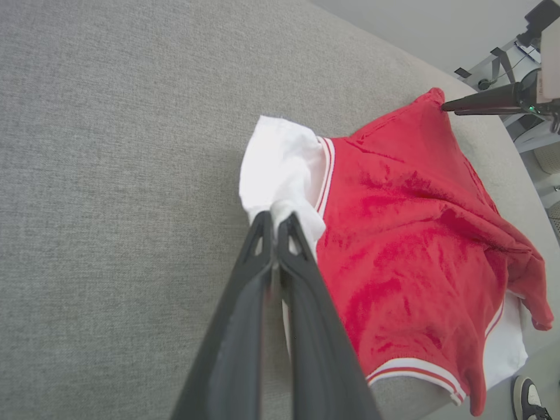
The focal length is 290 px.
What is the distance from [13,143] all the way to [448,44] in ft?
2.98

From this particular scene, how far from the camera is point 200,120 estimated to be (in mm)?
203

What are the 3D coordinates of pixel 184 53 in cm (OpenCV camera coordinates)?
(-7.5, -12.4, 21.5)

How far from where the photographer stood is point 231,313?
65mm

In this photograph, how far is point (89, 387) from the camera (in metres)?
0.14

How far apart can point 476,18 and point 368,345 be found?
0.81 meters

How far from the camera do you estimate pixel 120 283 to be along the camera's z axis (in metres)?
0.15

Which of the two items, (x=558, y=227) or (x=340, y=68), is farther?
(x=558, y=227)

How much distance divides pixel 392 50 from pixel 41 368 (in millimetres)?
536

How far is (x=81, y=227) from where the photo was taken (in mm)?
148

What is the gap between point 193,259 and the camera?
0.575 ft

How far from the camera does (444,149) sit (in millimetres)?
355

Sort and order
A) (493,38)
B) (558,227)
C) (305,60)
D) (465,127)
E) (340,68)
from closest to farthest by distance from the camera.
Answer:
(305,60)
(340,68)
(465,127)
(493,38)
(558,227)

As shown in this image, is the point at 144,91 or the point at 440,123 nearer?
the point at 144,91

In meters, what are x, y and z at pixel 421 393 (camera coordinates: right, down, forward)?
(0.123, 0.160, 0.253)

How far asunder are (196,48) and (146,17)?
0.04 metres

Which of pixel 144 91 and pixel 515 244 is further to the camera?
pixel 515 244

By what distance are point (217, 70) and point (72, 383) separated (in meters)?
0.23

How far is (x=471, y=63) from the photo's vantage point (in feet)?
2.62

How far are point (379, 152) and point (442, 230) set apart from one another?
0.11 meters

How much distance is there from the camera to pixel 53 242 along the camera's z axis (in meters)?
0.14

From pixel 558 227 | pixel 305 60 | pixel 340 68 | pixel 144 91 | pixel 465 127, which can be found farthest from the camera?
pixel 558 227

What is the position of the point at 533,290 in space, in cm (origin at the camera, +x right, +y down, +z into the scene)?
(29.5, 9.4, 33.8)
